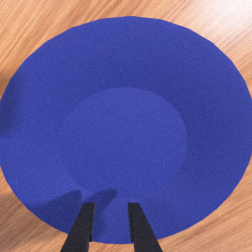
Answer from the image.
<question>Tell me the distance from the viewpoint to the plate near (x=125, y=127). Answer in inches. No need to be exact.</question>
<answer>Around 5 inches.</answer>
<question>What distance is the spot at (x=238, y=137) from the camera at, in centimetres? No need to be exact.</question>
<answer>About 12 centimetres.</answer>
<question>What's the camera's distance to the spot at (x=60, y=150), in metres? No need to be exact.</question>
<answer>Maybe 0.13 metres.</answer>
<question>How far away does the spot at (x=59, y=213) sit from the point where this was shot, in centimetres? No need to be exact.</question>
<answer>The depth is 14 centimetres.</answer>
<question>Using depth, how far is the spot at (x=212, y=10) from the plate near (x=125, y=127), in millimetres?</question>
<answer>Around 87 millimetres, point to point.</answer>
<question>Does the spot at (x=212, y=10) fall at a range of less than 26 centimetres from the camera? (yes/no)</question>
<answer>Yes</answer>
